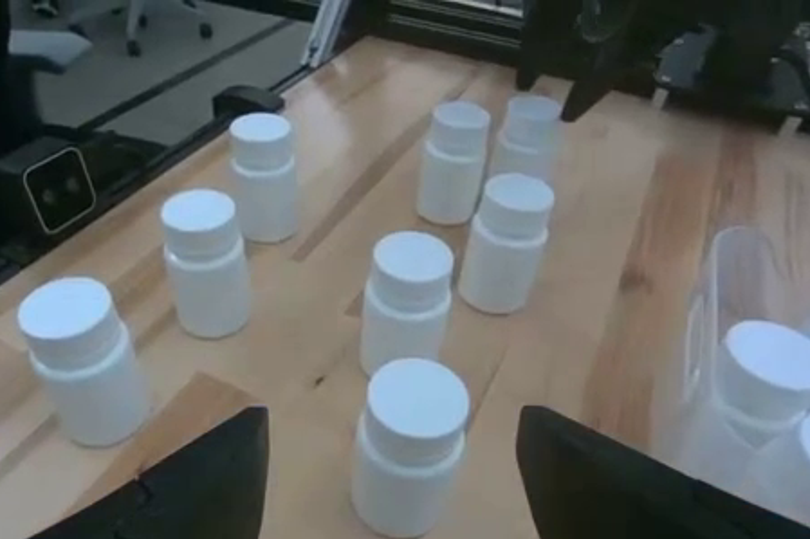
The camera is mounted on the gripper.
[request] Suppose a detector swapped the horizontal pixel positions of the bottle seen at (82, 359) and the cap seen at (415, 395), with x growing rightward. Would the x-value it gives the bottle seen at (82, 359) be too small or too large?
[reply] too large
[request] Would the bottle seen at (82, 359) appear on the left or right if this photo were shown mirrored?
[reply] right
